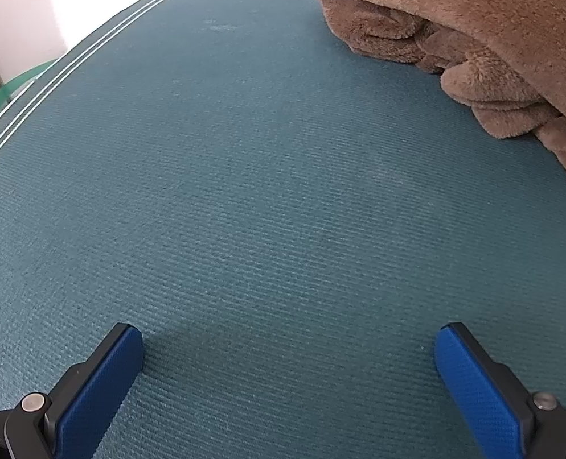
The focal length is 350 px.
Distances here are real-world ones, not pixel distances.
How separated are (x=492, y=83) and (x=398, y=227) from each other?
0.108m

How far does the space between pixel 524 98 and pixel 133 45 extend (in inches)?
11.60

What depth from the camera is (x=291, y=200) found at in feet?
0.501

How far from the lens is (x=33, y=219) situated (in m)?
0.149

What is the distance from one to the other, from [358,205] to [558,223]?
113 mm

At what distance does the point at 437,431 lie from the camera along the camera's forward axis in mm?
97

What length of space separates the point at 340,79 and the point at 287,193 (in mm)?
101

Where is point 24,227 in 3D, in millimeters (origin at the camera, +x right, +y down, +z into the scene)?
(-136, 0, 147)

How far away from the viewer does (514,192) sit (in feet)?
0.507

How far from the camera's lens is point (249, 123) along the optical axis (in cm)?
18.3

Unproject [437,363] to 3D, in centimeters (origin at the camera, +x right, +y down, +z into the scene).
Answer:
(5.4, 4.7, 10.7)

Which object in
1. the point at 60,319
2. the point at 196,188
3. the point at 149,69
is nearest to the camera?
the point at 60,319

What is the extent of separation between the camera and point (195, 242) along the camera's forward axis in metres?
0.142

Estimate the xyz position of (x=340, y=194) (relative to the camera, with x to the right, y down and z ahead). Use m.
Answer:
(0.026, -0.015, 0.154)

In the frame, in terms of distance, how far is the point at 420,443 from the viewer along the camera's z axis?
0.312 feet

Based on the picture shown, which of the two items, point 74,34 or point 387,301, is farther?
point 74,34

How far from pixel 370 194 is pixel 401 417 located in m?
0.095

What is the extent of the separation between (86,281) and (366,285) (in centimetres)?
11.6

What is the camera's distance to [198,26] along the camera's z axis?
0.855ft

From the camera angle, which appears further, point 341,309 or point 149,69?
point 149,69

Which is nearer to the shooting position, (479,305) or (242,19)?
(479,305)

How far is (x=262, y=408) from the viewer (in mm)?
105

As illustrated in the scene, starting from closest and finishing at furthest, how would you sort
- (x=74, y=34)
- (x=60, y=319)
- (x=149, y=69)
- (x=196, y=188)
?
1. (x=60, y=319)
2. (x=196, y=188)
3. (x=149, y=69)
4. (x=74, y=34)
